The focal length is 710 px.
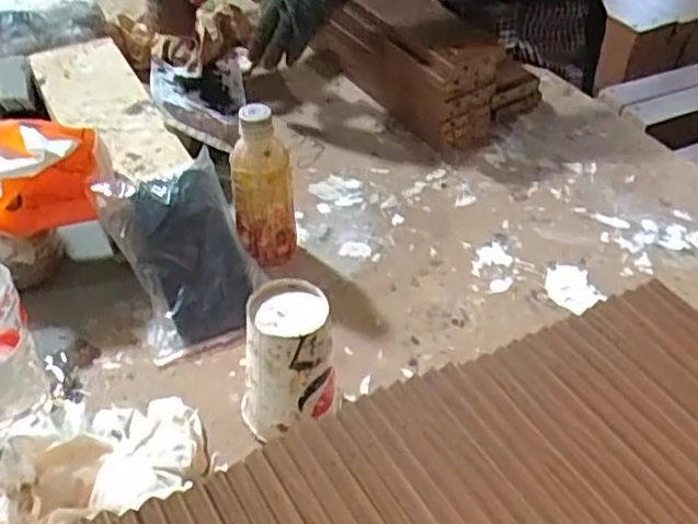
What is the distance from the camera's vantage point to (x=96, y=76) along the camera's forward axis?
0.868 m

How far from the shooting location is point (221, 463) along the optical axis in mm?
582

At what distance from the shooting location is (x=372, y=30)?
93.1 cm

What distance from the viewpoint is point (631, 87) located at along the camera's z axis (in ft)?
6.161

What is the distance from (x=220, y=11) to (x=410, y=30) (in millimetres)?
325

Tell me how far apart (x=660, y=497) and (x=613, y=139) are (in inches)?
22.30

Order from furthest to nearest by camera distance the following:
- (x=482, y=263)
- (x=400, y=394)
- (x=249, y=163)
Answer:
(x=482, y=263), (x=249, y=163), (x=400, y=394)

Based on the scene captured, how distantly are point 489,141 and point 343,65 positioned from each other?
0.846 feet

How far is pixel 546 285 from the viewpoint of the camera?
29.14 inches

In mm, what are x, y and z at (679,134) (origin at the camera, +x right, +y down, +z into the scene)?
(879, -339, 1884)

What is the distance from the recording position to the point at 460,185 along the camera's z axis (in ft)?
2.788

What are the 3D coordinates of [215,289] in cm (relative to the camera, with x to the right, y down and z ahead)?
(-12.6, 2.6, 66.7)

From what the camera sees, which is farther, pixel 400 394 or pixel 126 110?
pixel 126 110

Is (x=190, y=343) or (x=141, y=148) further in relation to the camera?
(x=141, y=148)

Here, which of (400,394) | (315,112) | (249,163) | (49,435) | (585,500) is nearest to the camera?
(585,500)

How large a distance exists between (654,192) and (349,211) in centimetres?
36.5

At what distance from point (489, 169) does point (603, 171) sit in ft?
0.448

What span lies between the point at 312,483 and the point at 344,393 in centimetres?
18.5

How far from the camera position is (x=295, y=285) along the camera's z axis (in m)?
0.555

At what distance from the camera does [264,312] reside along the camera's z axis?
0.544m

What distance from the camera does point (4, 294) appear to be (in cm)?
50.5

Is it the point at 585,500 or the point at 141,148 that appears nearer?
the point at 585,500

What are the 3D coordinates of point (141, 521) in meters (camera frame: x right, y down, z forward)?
(-0.126, 0.158, 0.432)
